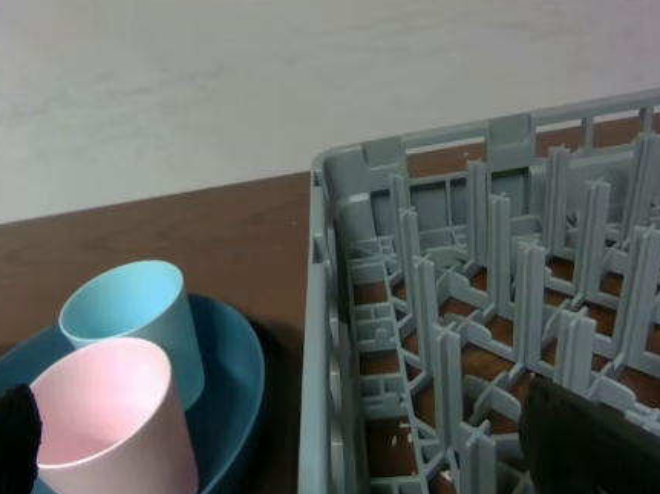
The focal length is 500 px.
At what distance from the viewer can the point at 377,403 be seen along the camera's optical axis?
288 mm

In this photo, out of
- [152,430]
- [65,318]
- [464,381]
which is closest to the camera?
[152,430]

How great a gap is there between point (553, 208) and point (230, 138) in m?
0.36

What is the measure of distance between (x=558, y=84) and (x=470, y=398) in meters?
0.40

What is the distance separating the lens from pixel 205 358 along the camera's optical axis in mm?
331

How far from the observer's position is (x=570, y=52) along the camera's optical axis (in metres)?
0.54

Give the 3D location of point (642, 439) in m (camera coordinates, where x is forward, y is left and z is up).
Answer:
(0.075, -0.043, -0.027)

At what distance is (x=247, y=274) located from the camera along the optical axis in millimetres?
438

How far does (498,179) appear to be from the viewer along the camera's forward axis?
1.331 feet

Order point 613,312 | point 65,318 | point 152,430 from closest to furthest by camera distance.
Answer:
point 152,430, point 65,318, point 613,312

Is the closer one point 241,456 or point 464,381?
point 241,456

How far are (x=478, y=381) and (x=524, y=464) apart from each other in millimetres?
54

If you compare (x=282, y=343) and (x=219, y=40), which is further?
(x=219, y=40)

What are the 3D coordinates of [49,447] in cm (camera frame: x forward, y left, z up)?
(21.6, 13.0, -9.3)

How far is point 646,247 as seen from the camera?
0.833ft

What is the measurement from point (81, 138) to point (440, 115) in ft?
1.40

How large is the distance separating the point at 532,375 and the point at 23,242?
0.57 metres

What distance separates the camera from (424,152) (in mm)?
588

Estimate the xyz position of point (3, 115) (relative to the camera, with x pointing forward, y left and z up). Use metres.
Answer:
(0.560, 0.399, 0.162)

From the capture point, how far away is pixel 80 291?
28.9 cm

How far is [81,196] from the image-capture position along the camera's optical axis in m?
0.62

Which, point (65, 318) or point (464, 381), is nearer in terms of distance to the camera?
point (65, 318)

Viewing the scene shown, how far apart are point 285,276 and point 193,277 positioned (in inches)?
3.53
